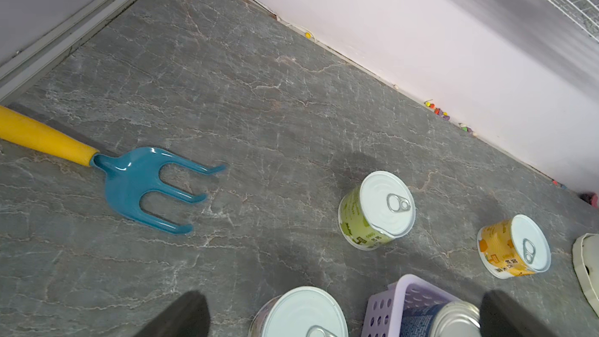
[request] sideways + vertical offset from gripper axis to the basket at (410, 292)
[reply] Right: 0.071 m and down: 0.167 m
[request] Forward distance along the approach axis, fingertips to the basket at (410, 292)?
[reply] Approx. 0.130 m
